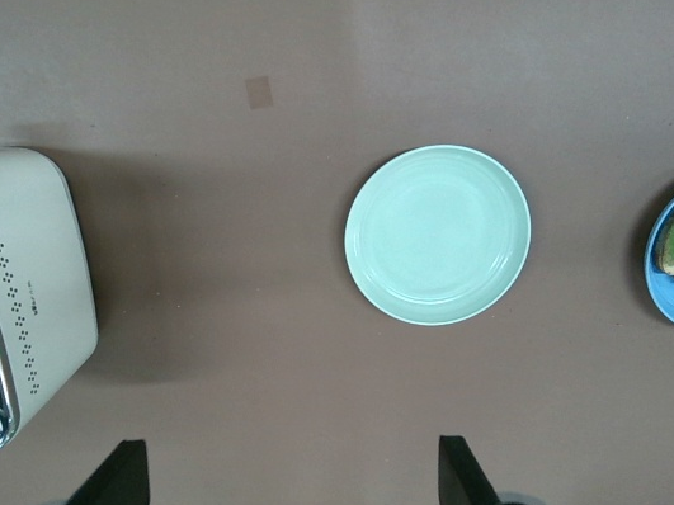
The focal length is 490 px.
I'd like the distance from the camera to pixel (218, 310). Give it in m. Maybe 0.570 metres.
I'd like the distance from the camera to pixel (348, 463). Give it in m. Maybe 0.635 metres.
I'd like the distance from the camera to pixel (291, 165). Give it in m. Maybe 0.525 metres.
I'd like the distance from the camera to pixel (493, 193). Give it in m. Maybe 0.529 metres.
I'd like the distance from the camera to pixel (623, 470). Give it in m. Maybe 0.648 metres.
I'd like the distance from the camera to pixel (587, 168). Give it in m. Maybe 0.534 metres.
